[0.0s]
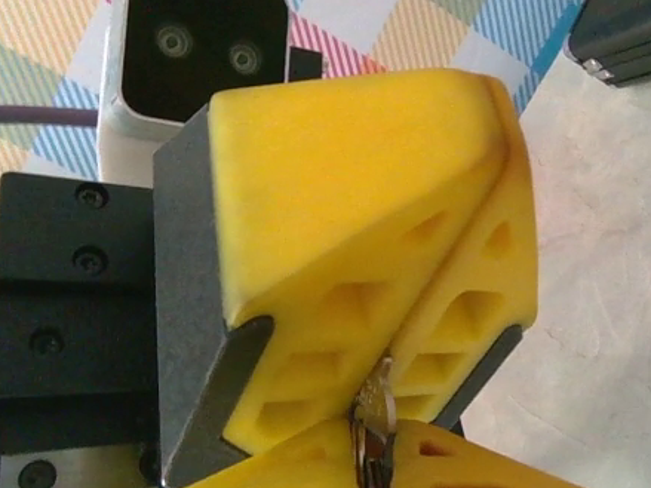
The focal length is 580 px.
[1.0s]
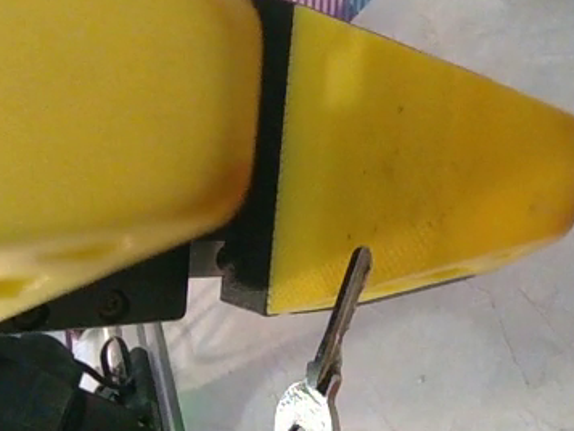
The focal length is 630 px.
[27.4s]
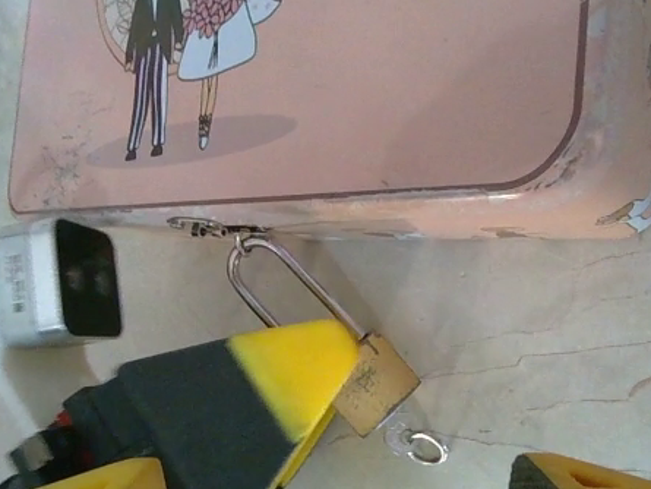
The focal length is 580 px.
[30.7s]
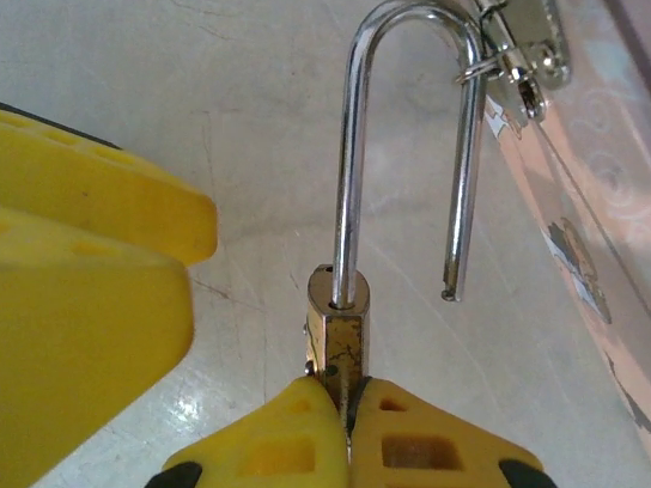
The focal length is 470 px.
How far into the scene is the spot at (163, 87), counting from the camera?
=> 6.0 inches.
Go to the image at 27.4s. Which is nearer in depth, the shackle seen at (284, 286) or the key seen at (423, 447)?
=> The key.
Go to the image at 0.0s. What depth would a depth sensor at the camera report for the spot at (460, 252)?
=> 2.9 inches.
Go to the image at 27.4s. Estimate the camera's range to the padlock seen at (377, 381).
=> 8.0 inches.
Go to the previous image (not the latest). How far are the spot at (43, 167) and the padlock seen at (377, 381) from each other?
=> 6.2 inches.
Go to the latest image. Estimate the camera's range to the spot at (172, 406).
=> 6.2 inches.
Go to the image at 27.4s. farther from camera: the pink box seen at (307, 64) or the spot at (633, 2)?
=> The pink box seen at (307, 64).
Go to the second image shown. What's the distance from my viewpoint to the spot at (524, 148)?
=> 3.5 inches.
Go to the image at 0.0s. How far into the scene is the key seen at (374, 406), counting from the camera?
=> 3.4 inches.
